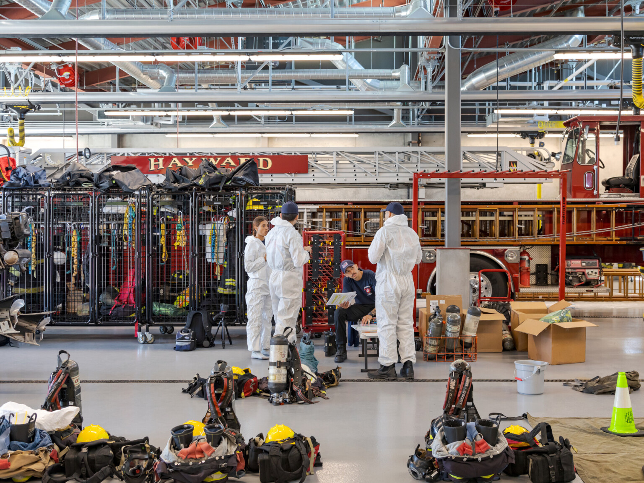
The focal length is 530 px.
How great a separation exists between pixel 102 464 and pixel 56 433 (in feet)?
1.85

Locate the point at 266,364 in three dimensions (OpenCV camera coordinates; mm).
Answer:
(-721, 1602, 6824)

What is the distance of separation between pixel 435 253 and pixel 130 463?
8873 millimetres

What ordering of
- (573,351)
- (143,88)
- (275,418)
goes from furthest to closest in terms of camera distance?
(143,88) > (573,351) > (275,418)

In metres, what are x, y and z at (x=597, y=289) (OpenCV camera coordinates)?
(5.79, 1.00, 11.04)

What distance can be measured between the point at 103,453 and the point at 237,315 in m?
4.72

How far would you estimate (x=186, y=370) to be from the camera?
259 inches

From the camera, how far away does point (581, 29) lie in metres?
7.54

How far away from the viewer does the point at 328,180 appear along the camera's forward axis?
11.3 metres

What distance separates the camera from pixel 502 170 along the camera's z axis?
35.0 ft

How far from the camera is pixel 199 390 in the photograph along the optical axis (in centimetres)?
538

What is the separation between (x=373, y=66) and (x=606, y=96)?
8364mm

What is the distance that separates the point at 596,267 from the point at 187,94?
9950 mm

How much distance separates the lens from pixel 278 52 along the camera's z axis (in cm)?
936

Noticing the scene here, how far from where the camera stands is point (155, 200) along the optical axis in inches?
332

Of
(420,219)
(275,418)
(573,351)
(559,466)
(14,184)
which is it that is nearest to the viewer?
(559,466)

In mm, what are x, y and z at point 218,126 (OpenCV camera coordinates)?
(-3500, -3884, 17812)

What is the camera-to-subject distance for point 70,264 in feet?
27.4

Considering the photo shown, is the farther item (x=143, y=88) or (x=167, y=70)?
(x=143, y=88)

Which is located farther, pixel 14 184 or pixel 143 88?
pixel 143 88

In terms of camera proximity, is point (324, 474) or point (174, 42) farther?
point (174, 42)

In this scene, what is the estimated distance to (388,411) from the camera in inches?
196

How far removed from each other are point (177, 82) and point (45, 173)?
5184 mm
